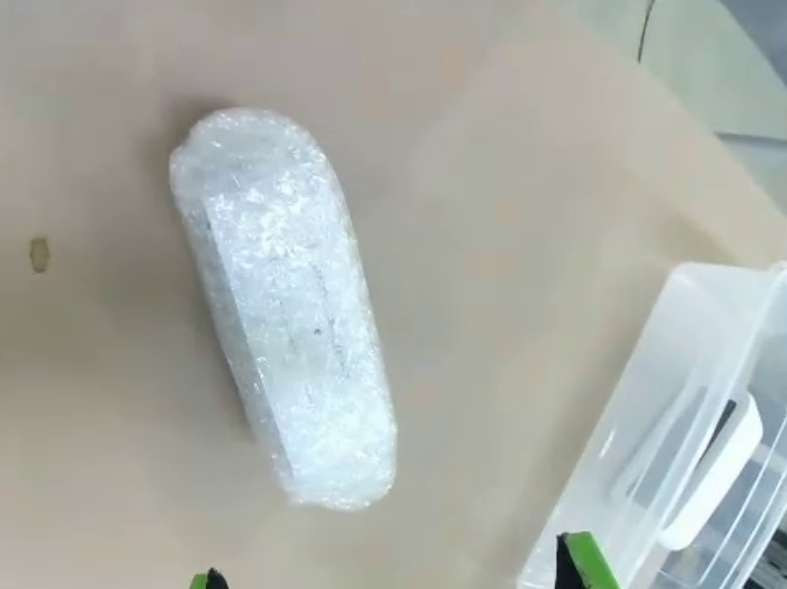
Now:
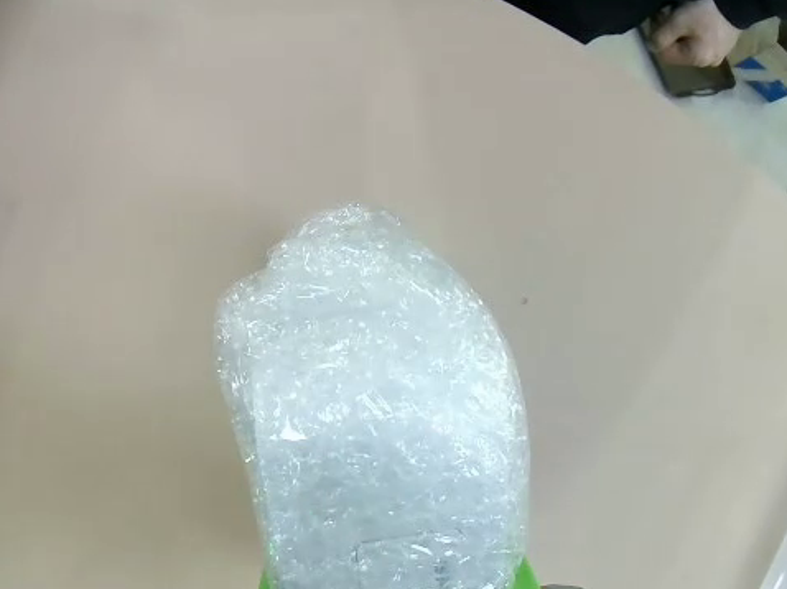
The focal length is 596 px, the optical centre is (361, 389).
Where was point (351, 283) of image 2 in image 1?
moved
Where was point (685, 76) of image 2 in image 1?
out of view
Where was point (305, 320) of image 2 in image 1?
moved
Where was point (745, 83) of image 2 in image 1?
out of view
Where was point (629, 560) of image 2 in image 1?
[409, 454]
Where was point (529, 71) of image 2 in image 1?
out of view
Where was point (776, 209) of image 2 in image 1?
[592, 55]
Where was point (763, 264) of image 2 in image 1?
[570, 116]
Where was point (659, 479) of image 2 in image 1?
[437, 365]
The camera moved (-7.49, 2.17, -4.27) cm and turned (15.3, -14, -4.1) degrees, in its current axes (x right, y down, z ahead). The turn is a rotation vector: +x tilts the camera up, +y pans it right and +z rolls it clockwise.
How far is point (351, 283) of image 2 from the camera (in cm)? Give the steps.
Match in image 1: it moved, so can't triangulate
Estimated depth ≈ 10.8 cm
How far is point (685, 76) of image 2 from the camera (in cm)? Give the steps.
Match in image 1: out of view, so can't triangulate
Estimated depth ≈ 125.9 cm
